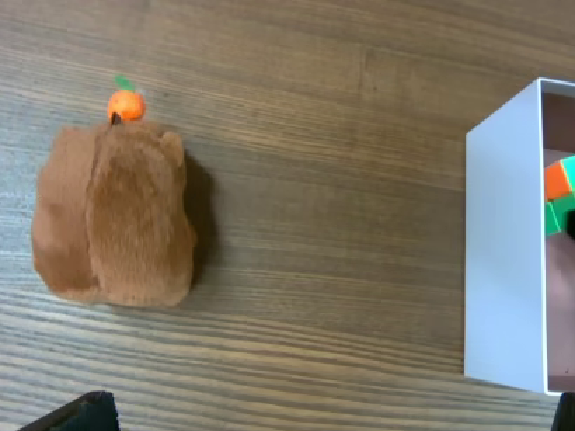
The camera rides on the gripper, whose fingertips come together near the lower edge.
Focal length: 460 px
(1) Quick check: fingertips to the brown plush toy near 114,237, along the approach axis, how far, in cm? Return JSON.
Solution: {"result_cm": 12.9}
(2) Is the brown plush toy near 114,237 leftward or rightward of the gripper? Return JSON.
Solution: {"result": "left"}
